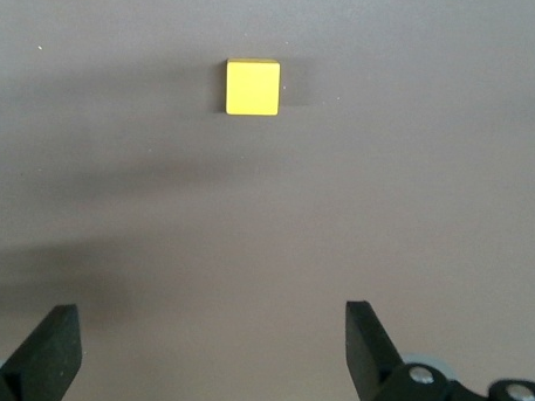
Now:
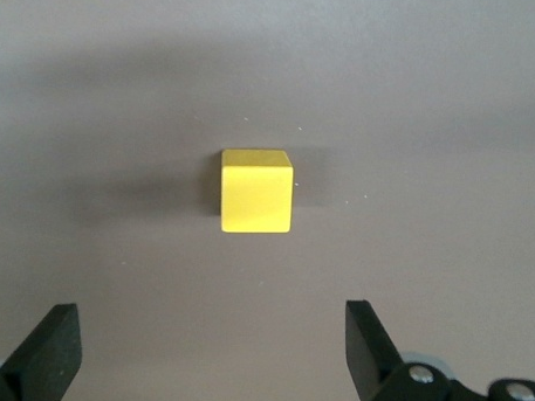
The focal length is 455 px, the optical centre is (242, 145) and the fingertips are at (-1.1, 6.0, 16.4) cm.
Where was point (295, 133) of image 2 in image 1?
[283, 46]
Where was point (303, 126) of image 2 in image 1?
[290, 41]
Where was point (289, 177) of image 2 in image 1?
[277, 71]
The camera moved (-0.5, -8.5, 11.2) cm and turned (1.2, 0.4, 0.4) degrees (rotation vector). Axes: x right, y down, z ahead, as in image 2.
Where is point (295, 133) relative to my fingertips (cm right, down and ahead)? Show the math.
Match in image 1: (283, 46)
Lens distortion: small
Without the rotation = (283, 46) rotated by (-1.2, -0.4, -0.4) degrees = (279, 56)
Disparity in y = 56 - 133 = -77 px
Pixels from centre = 56 - 145 = -89 px
Depth = (focal length * move down - pixels from centre * move ahead) / disparity = (455 * (-8.5) - (-89) * 11.2) / (-77) = (-3867.5 - (-996.8)) / (-77) = -2870.7 / (-77) = 37.3 cm
Right of the camera = (x - centre x) * depth / focal length = (295 - 242) * 37.3 / 455 = 4.3 cm
Down from the camera = (y - centre y) * depth / focal length = (133 - 145) * 37.3 / 455 = -1.0 cm
Offset = (right, down, depth) - fingertips = (4.3, -1.0, 37.3) - (-1.1, 6.0, 16.4) = (5.4, -7.0, 20.9) cm
Between the fingers? no
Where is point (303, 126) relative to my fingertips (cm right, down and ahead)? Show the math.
Match in image 1: (290, 41)
Lens distortion: small
Without the rotation = (290, 41) rotated by (-1.2, -0.4, -0.4) degrees = (286, 51)
Disparity in y = 51 - 126 = -75 px
Pixels from centre = 51 - 145 = -94 px
Depth = (focal length * move down - pixels from centre * move ahead) / disparity = (455 * (-8.5) - (-94) * 11.2) / (-75) = (-3867.5 - (-1052.8)) / (-75) = -2814.7 / (-75) = 37.5 cm
Right of the camera = (x - centre x) * depth / focal length = (303 - 242) * 37.5 / 455 = 5.0 cm
Down from the camera = (y - centre y) * depth / focal length = (126 - 145) * 37.5 / 455 = -1.6 cm
Offset = (right, down, depth) - fingertips = (5.0, -1.6, 37.5) - (-1.1, 6.0, 16.4) = (6.1, -7.6, 21.1) cm
Between the fingers? no
